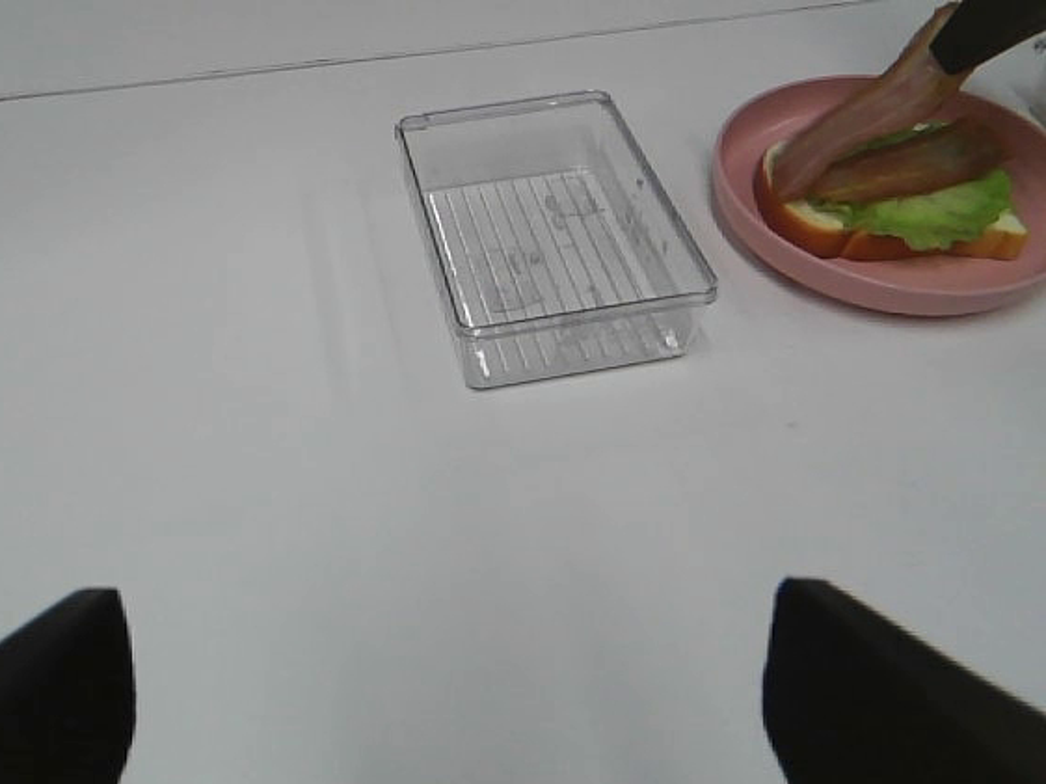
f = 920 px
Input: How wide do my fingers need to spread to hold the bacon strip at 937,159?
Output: ~3.1 centimeters
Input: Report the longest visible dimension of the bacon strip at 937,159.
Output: ~10.7 centimeters
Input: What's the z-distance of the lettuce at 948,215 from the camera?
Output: ~51.8 centimeters
